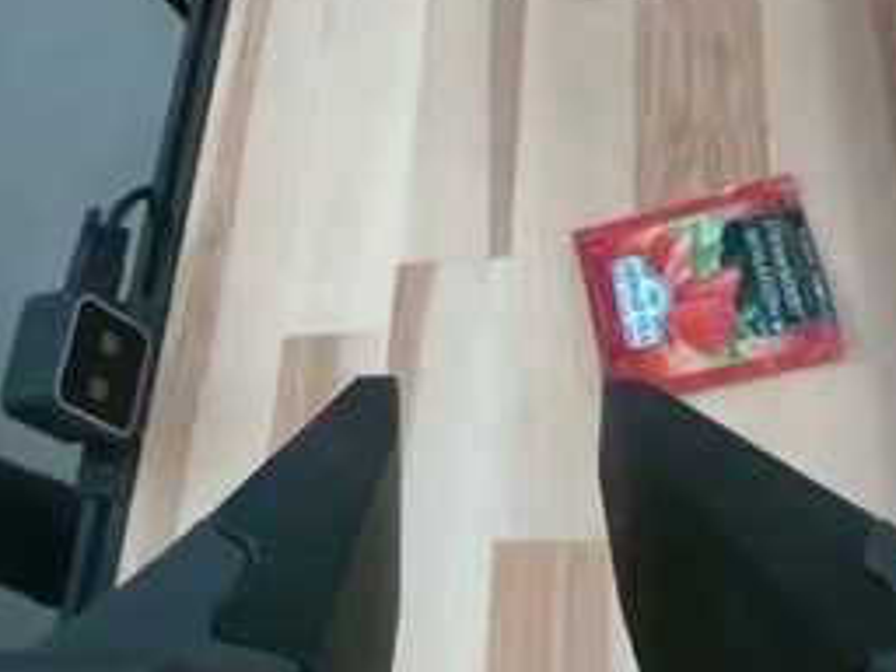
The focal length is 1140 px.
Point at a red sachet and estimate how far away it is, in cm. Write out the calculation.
Location: (705, 271)
Endpoints: (596, 320), (820, 264)
Span in the image = sqrt((820 - 596)^2 + (320 - 264)^2) = 231 px
Actual span ≈ 7.3 cm
Depth = focal length * actual span / span in the image = 1140 * 7.3 / 231 = 36.0 cm
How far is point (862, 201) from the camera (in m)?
0.367
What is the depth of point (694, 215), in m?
0.384
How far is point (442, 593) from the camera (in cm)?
36.1
